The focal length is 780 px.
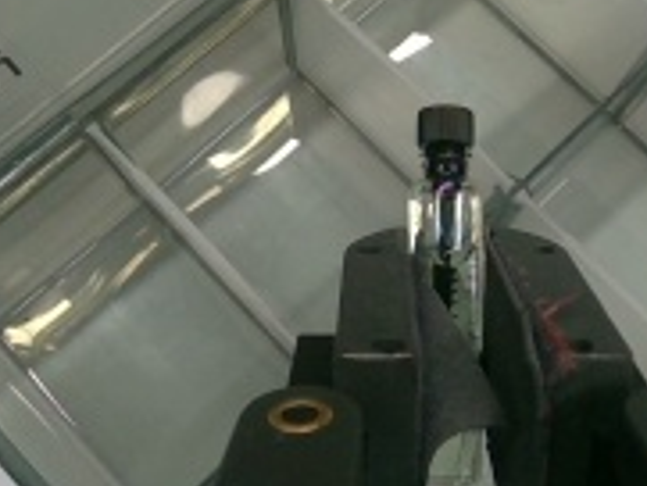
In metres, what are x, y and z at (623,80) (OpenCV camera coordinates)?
(0.069, -0.037, 0.174)

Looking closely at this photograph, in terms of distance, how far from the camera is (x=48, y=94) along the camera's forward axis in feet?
0.558

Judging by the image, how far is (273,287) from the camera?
0.589 feet

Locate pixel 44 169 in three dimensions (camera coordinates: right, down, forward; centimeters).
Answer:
(-5.2, -1.4, 14.9)

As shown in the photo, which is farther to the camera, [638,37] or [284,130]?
[284,130]

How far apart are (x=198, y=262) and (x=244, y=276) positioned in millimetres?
11

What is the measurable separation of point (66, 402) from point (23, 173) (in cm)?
5.6

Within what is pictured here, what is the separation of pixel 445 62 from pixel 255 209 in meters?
0.060

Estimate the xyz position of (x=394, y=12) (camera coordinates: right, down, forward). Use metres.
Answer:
(0.018, -0.058, 0.196)

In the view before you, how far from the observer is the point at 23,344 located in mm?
178

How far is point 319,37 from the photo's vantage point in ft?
0.540

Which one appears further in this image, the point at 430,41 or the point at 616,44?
the point at 430,41

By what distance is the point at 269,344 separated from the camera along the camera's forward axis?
176 mm

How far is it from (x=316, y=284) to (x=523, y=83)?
0.072m

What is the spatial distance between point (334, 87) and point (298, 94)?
0.013 meters

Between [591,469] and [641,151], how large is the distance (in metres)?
0.134

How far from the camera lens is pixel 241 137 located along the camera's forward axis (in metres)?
0.188

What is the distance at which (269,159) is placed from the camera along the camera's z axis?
18.7 cm

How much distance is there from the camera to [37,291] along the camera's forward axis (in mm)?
180

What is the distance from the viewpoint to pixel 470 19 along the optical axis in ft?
0.641
